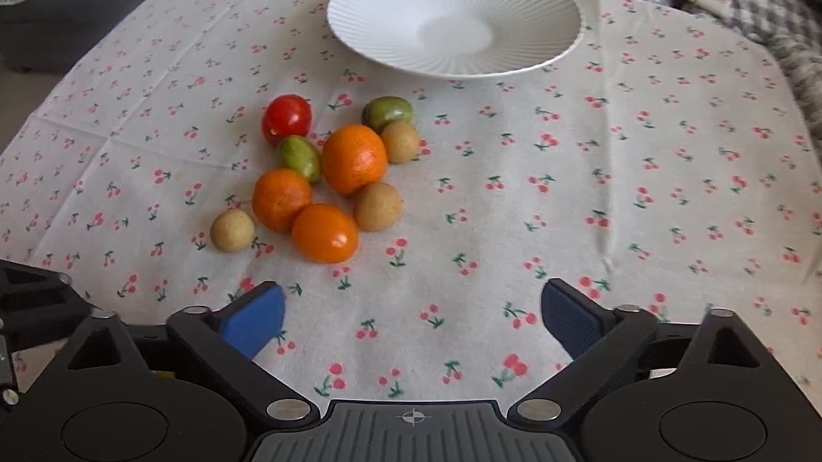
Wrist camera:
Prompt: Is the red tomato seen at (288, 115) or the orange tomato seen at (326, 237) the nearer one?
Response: The orange tomato is nearer the lens.

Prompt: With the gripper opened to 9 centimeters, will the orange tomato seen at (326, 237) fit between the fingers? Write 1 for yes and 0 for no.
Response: 1

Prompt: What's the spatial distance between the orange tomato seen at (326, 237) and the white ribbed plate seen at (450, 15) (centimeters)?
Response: Straight line: 25.9 centimeters.

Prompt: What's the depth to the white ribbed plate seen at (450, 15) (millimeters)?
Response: 384 millimeters or so.

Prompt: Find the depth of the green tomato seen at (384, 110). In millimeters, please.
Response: I'd say 284 millimeters.

